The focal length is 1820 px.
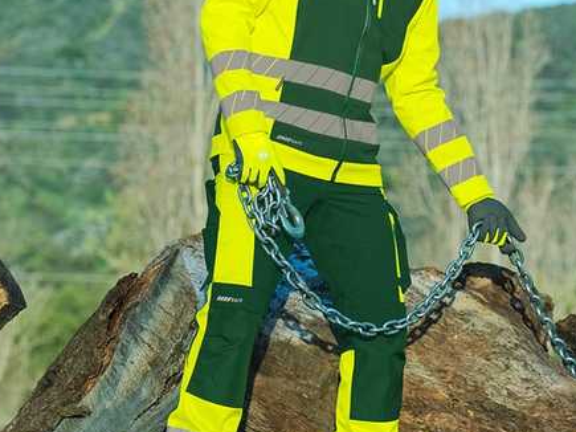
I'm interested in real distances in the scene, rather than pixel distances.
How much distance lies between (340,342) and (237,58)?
0.95 meters

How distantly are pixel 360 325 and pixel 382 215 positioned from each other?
40cm

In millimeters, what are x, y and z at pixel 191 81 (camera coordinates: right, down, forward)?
(-1722, -2404, 32713)

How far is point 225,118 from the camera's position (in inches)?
217

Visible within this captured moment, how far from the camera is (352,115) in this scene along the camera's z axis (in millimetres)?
5708

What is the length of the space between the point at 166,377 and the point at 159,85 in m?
27.3

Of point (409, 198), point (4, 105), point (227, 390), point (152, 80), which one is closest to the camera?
point (227, 390)

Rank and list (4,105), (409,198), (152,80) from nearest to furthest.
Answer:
(152,80) → (409,198) → (4,105)

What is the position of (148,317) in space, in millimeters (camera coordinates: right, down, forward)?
(-438, 320, 5835)

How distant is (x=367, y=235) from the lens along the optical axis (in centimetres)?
564

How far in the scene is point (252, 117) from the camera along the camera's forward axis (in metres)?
5.40

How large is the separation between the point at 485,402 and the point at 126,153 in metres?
31.5

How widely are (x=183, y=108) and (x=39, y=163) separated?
3405cm

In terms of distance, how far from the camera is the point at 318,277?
5.81m

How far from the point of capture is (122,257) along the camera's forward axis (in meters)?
35.5

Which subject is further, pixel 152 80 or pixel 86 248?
pixel 86 248

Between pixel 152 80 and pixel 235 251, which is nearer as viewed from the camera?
pixel 235 251

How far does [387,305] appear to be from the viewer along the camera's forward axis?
561 centimetres

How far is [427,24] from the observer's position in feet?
19.6

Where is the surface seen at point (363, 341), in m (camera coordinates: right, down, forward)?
(0.23, 0.38, 5.56)

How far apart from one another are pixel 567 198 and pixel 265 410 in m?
46.6

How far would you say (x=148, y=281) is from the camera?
5931 mm

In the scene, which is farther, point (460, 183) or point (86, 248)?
point (86, 248)
